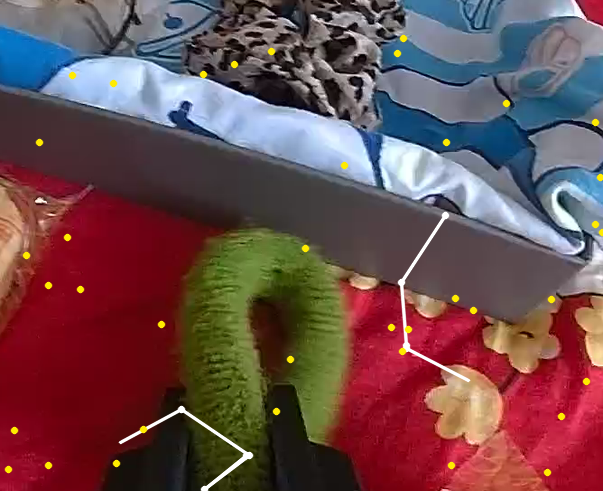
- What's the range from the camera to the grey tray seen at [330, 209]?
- 14.2 cm
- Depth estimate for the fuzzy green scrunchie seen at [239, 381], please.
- 10.7 cm
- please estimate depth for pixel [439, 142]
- 18.0 cm
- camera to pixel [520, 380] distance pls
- 14.8 cm
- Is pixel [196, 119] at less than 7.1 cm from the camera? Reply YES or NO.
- NO
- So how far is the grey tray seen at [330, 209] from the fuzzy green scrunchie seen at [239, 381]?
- 5.4 cm
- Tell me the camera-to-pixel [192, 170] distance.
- 14.2 cm
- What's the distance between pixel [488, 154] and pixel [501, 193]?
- 3.5 cm
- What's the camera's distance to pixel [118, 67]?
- 13.4 cm
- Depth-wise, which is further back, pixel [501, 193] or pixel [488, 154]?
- pixel [488, 154]
